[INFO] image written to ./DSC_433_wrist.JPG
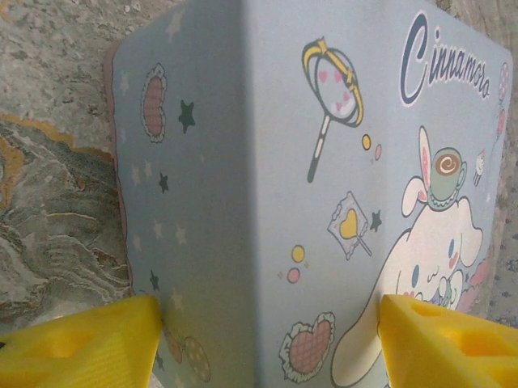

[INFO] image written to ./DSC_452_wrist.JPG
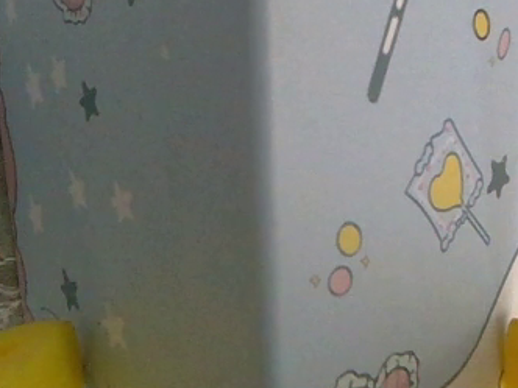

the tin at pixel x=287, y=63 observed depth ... 2.1 inches
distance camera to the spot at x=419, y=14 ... 2.5 inches
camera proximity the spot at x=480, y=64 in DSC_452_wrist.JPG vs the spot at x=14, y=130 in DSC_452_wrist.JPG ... the spot at x=480, y=64 in DSC_452_wrist.JPG
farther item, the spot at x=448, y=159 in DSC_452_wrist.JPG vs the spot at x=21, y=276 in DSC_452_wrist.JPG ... the spot at x=21, y=276 in DSC_452_wrist.JPG
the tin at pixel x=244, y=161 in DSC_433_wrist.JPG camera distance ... 2.2 inches
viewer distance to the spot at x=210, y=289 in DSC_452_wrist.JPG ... 2.6 inches
